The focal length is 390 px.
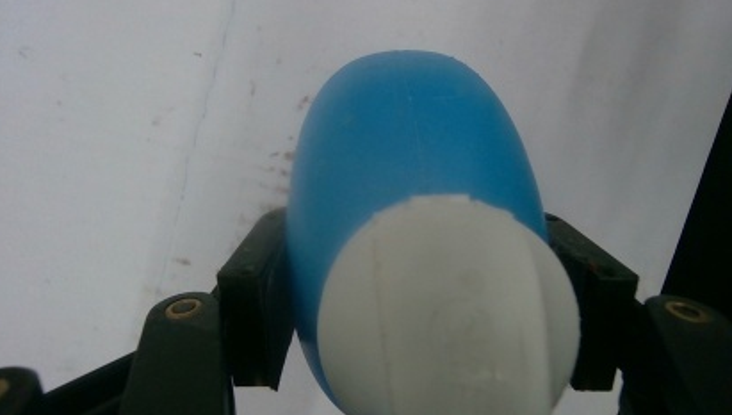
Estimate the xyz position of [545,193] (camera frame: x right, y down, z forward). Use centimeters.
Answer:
(11.0, -0.9, 23.4)

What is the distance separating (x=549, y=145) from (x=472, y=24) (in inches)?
3.37

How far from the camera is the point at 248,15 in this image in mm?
229

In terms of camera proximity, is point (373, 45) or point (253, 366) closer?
point (253, 366)

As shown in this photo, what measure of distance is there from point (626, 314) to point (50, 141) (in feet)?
0.97

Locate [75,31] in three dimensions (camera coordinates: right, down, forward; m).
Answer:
(-0.173, -0.105, 0.230)

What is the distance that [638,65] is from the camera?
0.23 meters

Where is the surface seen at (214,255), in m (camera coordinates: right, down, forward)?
(-0.093, 0.030, 0.237)

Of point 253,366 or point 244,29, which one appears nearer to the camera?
point 253,366

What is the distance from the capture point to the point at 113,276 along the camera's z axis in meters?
0.24

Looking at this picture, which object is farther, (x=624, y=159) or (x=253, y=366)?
(x=624, y=159)

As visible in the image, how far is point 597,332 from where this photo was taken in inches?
2.85

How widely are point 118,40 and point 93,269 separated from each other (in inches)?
5.53

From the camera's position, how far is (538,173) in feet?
0.77

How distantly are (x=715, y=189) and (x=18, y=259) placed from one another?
0.51m

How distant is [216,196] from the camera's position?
23.5 centimetres

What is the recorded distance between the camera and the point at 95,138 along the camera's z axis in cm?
23.4

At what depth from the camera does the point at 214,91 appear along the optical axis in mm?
232

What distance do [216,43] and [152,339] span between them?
0.702ft

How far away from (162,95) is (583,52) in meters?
0.25

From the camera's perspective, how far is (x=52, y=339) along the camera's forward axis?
0.795 feet
